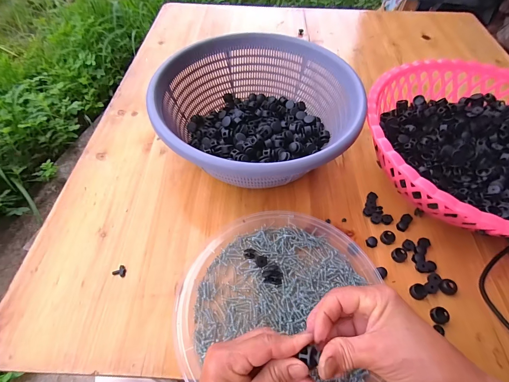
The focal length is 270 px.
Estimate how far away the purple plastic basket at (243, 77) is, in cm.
40.8
